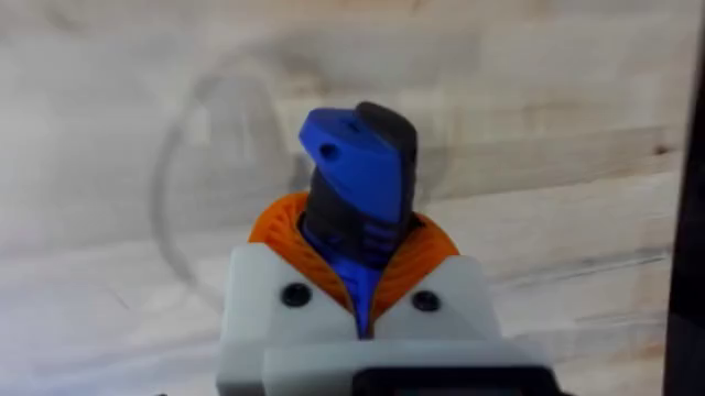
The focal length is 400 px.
**Question:** The spot at pixel (30,67) is how far from the camera?
**Answer:** 253 millimeters

**Question:** What's the distance to the spot at pixel (152,45) from the camera position?
**Answer:** 265 millimeters

**Question:** I'd like the distance from the camera to the spot at pixel (555,146).
**Answer:** 358 millimeters

